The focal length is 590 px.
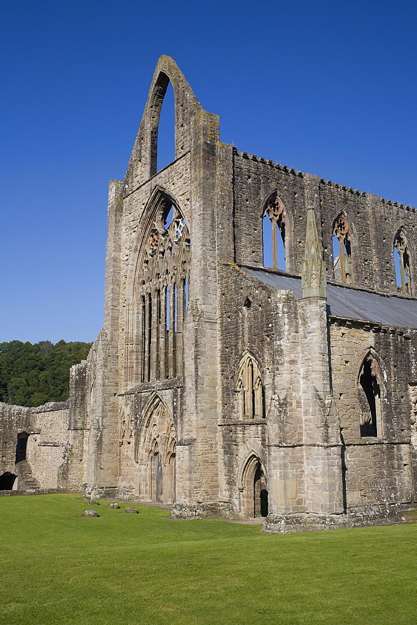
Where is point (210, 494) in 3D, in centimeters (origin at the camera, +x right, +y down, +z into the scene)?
(5, 575, 1869)

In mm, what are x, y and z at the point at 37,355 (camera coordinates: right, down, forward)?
(-21959, 5500, 75812)

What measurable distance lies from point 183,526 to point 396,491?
6.44 meters

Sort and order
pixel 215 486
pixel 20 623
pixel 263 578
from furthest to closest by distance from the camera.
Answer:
pixel 215 486
pixel 263 578
pixel 20 623

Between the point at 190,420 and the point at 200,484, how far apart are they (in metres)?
1.98

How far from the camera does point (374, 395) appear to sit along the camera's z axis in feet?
61.5

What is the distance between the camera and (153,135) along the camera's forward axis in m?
26.2

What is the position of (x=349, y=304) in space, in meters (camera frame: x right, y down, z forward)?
(5.10, -0.30, 21.27)

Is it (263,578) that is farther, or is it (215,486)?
(215,486)

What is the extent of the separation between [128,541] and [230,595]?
257 inches

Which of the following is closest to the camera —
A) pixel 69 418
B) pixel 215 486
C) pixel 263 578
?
pixel 263 578

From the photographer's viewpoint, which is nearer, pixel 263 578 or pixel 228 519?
pixel 263 578

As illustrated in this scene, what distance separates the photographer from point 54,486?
31219 millimetres

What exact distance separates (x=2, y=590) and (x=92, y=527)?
815cm

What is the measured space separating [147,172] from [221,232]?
6684 millimetres

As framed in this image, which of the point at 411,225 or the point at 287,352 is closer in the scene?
the point at 287,352

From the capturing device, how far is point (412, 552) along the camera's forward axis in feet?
35.3

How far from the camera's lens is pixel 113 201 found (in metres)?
26.9

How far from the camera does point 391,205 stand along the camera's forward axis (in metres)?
27.2

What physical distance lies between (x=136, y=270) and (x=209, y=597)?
18725 millimetres

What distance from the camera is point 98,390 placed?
24844mm

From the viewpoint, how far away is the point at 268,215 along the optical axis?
2305 cm

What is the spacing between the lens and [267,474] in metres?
16.7
